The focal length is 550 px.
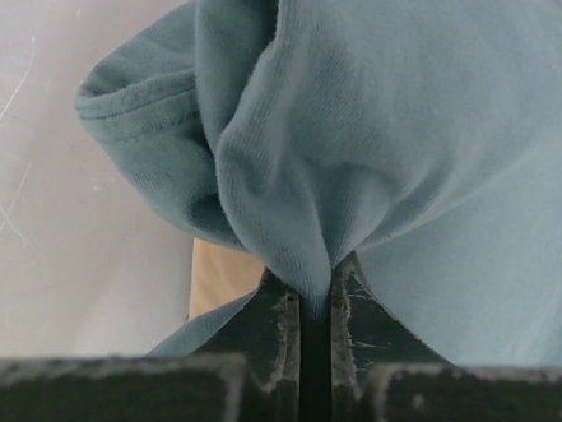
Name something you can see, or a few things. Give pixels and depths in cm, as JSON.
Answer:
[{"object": "blue-grey t-shirt", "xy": [421, 140], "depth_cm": 13.5}]

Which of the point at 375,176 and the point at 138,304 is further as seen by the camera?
the point at 138,304

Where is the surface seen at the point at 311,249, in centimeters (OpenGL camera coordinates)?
(0.7, -0.8, -11.5)

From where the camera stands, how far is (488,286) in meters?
0.216

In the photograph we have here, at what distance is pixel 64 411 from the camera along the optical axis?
0.110 ft

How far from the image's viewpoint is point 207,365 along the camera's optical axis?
0.114 ft

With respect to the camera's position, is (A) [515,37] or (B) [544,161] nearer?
(A) [515,37]

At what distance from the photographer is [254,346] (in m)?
0.084

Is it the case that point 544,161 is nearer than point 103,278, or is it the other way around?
point 544,161

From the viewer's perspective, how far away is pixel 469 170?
155 millimetres

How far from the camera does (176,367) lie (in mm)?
35

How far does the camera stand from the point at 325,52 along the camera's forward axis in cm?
11.3

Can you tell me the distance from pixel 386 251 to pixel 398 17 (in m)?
0.074

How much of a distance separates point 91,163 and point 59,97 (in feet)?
0.179

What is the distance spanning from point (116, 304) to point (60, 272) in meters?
0.072

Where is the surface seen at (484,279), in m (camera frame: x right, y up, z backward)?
(0.081, -0.027, -0.213)

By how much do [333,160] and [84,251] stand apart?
31.8 cm

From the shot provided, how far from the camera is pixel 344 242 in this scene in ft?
0.418
